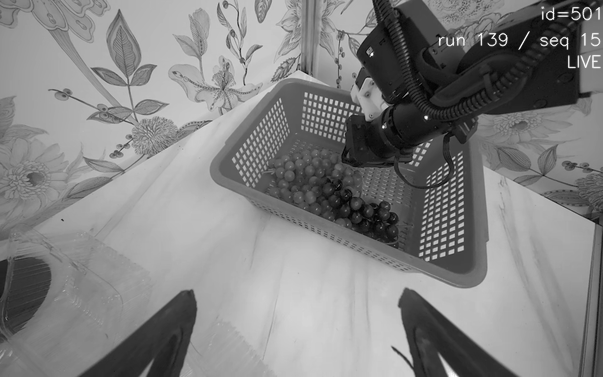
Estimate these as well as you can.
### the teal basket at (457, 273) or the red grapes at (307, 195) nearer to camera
teal basket

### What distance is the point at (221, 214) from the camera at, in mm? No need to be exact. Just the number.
369

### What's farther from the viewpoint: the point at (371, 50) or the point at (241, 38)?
point at (241, 38)

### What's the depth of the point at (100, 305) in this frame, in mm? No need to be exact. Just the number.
290

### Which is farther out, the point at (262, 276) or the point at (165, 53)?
point at (165, 53)

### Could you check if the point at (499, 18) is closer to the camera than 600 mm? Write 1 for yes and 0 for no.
1

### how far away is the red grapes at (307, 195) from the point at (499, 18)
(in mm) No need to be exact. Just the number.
425

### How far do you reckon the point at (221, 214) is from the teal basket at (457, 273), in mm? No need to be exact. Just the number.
341

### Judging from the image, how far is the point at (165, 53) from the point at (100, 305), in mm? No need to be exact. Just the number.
386

